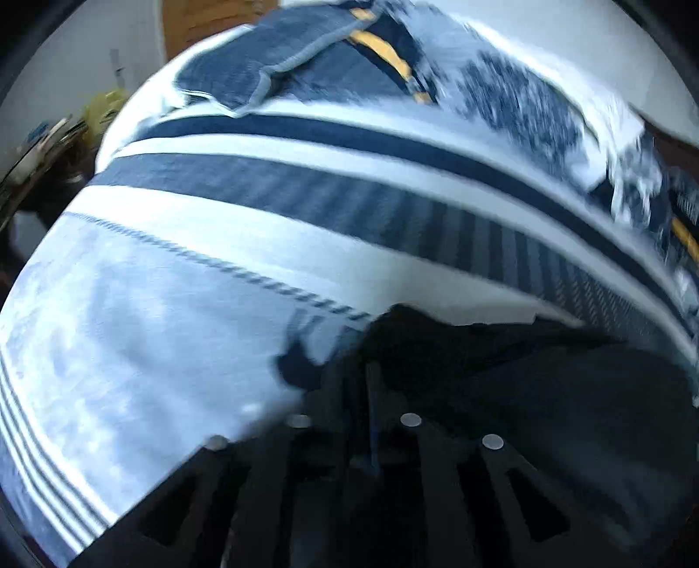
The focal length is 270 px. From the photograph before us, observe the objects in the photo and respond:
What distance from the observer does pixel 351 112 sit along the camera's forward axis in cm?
39.9

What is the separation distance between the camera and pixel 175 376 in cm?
14.9

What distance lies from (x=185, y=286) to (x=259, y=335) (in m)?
0.08

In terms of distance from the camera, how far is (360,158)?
1.003 ft

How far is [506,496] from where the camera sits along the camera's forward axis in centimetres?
4.4

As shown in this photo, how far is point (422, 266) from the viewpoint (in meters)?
0.22

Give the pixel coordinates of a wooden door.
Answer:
(209, 22)

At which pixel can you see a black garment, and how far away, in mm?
(524, 393), 138 mm

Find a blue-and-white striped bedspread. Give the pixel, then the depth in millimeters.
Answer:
[305,244], 218 millimeters

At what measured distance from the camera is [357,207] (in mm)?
250

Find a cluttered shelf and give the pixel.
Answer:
(52, 140)

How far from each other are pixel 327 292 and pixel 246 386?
0.285 ft

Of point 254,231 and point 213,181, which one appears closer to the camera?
point 254,231

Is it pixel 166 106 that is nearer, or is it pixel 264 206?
pixel 264 206

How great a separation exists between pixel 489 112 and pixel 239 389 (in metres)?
0.68

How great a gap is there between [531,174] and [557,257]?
0.22 m

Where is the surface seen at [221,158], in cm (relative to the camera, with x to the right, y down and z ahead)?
(-17.2, -19.2, 29.8)

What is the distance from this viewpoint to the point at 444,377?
0.479 ft

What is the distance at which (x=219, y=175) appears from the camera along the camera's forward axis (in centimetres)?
27.2

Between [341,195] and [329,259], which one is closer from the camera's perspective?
[329,259]

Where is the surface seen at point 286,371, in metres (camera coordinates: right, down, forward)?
(-0.039, 0.045, 0.161)
